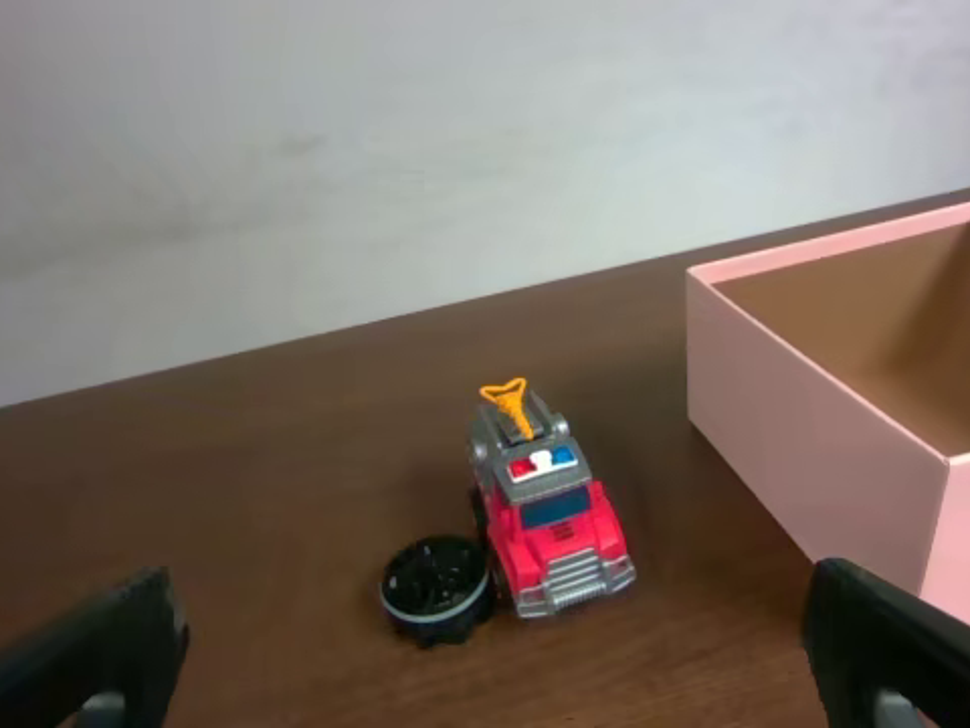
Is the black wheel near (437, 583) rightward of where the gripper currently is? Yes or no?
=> No.
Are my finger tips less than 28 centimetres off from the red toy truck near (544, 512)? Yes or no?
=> Yes.
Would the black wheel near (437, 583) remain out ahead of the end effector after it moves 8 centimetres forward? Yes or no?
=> Yes.
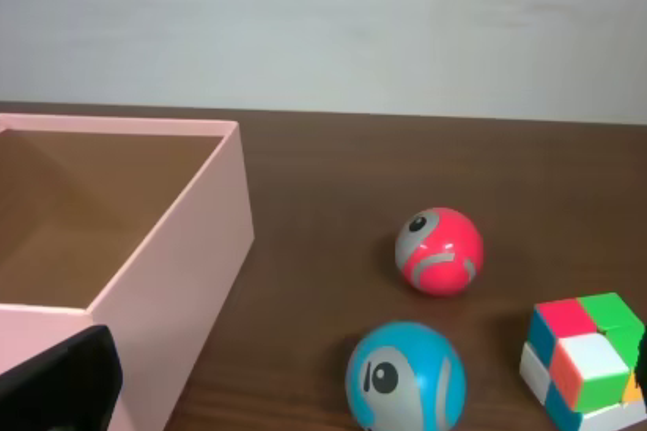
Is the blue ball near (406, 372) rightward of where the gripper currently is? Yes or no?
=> Yes.
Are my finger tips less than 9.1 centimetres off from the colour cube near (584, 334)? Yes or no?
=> No.
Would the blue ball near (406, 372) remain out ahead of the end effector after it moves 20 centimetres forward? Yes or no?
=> No.
